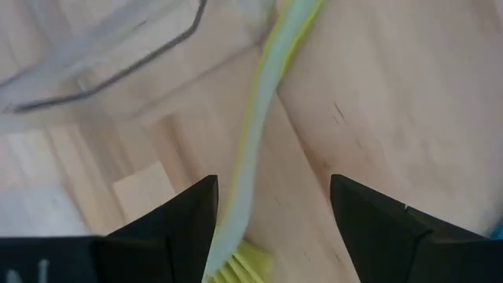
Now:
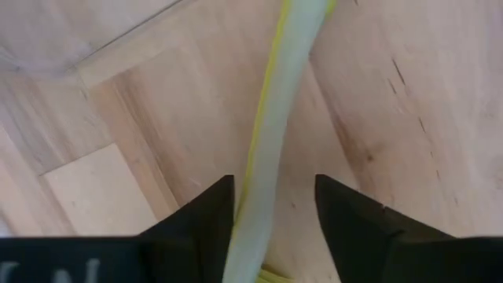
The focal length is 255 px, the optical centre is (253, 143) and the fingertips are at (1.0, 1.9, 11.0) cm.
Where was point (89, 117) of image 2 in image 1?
[144, 144]
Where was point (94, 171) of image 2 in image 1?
[145, 181]
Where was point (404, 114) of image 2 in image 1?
[346, 137]
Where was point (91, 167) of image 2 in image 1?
[144, 179]
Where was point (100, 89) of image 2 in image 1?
[154, 126]
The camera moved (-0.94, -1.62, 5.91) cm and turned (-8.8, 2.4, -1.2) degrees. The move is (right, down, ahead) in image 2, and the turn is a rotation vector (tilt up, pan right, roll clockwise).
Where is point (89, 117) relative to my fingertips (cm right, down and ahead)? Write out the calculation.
Same point in image 1: (144, 144)
Lens distortion: small
Corrected for the turn = (144, 144) rotated by (8.8, -2.4, 1.2) degrees = (130, 102)
Parallax in x = 130 - 89 = 41 px
Pixels from centre = 130 - 253 = -123 px
Depth = (focal length * move right - pixels from centre * move ahead) / parallax = (255 * (-0.94) - (-123) * 5.91) / 41 = (-239.7 - (-726.93)) / 41 = 487.23 / 41 = 11.9 cm
Right of the camera = (x - centre x) * depth / focal length = (89 - 253) * 11.9 / 255 = -7.7 cm
Down from the camera = (y - centre y) * depth / focal length = (117 - 143) * 11.9 / 255 = -1.2 cm
From the fingertips = (right, down, depth) - fingertips = (-7.7, -1.2, 11.9) - (1.0, 1.9, 11.0) = (-8.7, -3.1, 0.9) cm
Between the fingers? no
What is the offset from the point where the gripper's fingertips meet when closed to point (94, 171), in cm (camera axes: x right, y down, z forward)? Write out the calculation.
Same point in image 1: (145, 181)
Lens distortion: small
Corrected for the turn = (145, 181) rotated by (8.8, -2.4, 1.2) degrees = (133, 140)
Parallax in x = 133 - 94 = 39 px
Pixels from centre = 133 - 253 = -120 px
Depth = (focal length * move right - pixels from centre * move ahead) / parallax = (255 * (-0.94) - (-120) * 5.91) / 39 = (-239.7 - (-709.2)) / 39 = 469.5 / 39 = 12.0 cm
Right of the camera = (x - centre x) * depth / focal length = (94 - 253) * 12.0 / 255 = -7.5 cm
Down from the camera = (y - centre y) * depth / focal length = (171 - 143) * 12.0 / 255 = 1.3 cm
From the fingertips = (right, down, depth) - fingertips = (-7.5, 1.3, 12.0) - (1.0, 1.9, 11.0) = (-8.5, -0.6, 1.0) cm
Between the fingers? no
